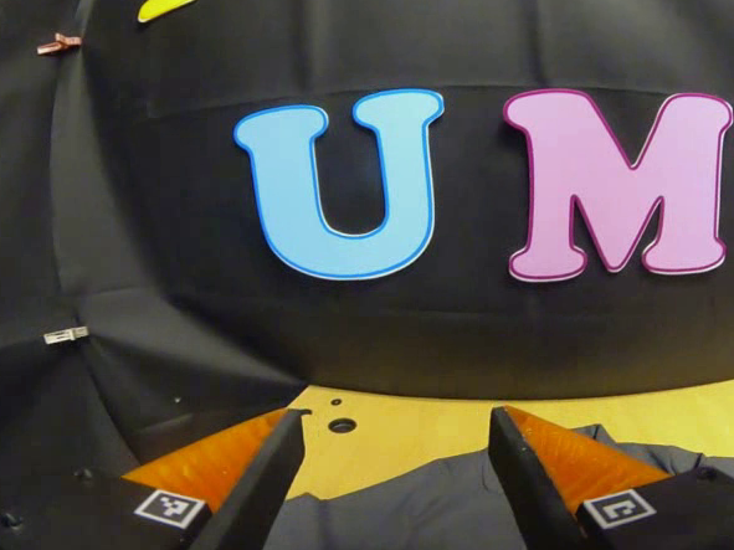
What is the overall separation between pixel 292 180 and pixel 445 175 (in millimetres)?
236

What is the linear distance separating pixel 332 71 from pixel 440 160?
0.739 ft

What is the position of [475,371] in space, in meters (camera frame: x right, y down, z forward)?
(0.190, 0.201, 0.678)

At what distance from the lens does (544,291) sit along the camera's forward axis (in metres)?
0.563

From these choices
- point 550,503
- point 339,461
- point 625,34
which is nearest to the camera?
point 550,503

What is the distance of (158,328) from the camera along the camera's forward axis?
77.0 cm

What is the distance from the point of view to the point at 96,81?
63.4cm

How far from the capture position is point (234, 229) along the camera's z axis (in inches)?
26.07

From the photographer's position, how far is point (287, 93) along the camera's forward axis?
54.6 centimetres

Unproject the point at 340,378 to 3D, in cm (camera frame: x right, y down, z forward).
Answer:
(-5.5, 23.9, 78.3)

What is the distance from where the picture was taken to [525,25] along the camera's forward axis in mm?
417

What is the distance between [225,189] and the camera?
63.6cm

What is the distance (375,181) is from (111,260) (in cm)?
59.9

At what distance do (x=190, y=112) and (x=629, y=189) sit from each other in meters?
0.727

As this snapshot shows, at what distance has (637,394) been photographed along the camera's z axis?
24.15 inches

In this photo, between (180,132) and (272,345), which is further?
(272,345)

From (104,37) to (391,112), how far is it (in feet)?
2.378

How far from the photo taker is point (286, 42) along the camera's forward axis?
516mm

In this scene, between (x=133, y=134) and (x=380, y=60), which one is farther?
(x=133, y=134)

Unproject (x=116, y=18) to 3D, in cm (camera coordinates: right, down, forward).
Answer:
(-58.6, -62.0, 57.0)

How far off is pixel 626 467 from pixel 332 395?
2.536ft

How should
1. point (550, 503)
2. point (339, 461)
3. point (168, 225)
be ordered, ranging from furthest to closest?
point (168, 225)
point (339, 461)
point (550, 503)

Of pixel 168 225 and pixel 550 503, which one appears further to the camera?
pixel 168 225
